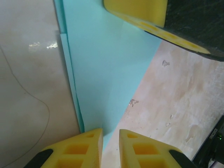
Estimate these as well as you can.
Could you work out the full three-part move from my fingertips to the paper seen at <105, 69>?
=> Left by 4 millimetres, up by 42 millimetres and forward by 15 millimetres.
